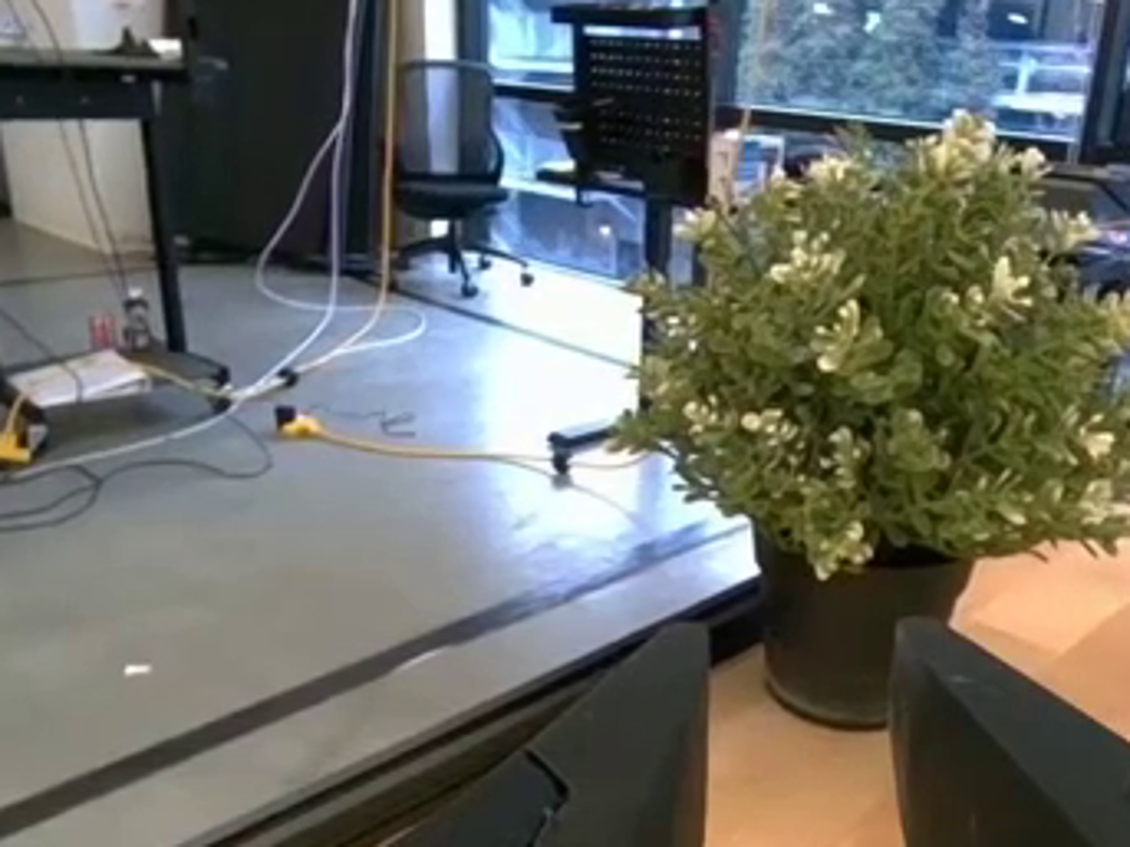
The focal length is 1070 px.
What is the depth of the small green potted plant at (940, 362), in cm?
34.5
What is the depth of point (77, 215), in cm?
376.3
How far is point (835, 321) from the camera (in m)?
0.315
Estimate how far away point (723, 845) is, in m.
0.344
